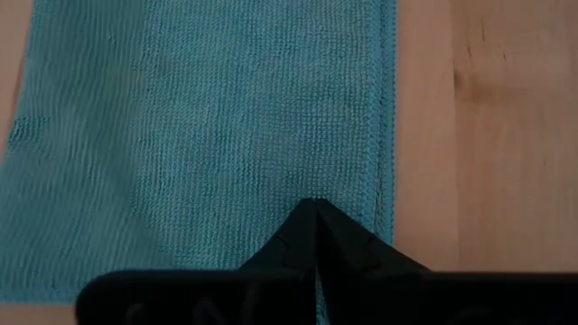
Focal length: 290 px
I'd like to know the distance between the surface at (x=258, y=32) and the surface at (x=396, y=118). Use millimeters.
~62 mm
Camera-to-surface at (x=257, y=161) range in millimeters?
~107 mm
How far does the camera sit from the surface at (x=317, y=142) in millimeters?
~107 mm
